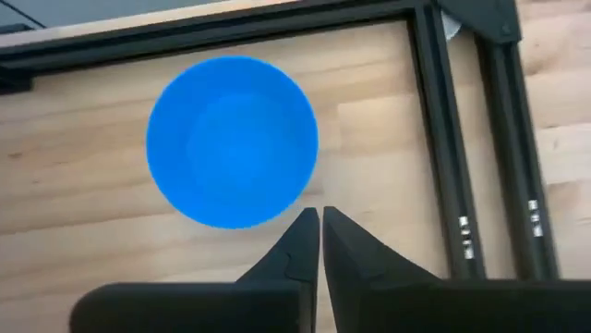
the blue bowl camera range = 0.246 meters.
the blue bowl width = 0.116 meters.
